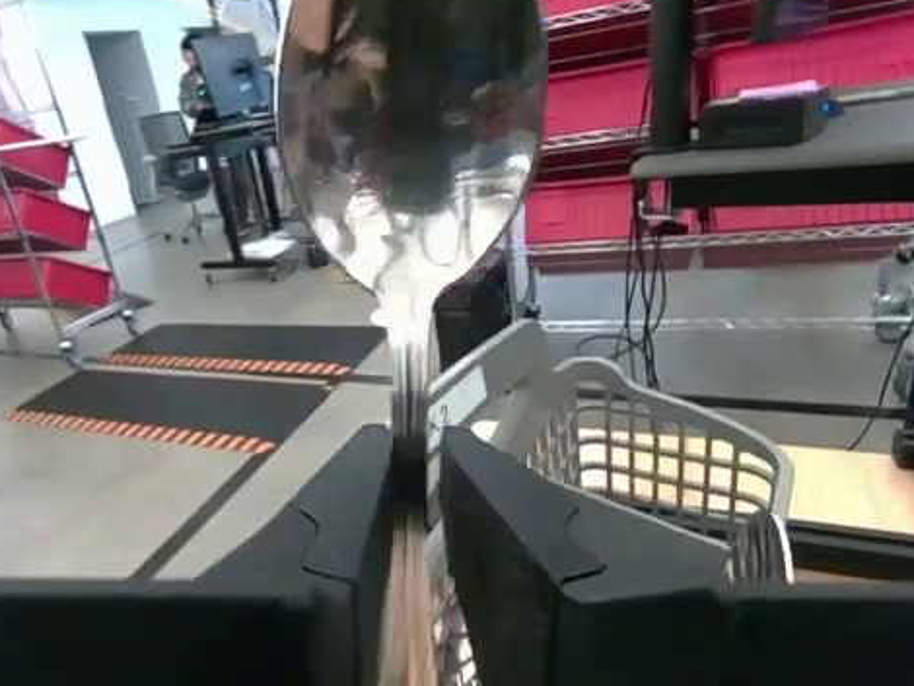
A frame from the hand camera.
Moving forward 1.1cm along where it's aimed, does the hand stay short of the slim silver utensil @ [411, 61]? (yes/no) yes
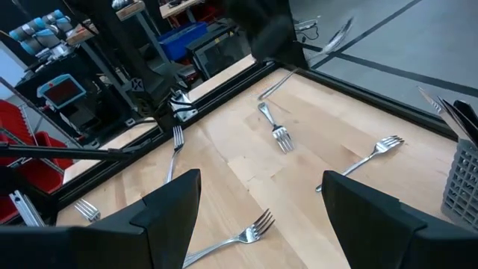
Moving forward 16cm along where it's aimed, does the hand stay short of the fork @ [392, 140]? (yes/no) yes
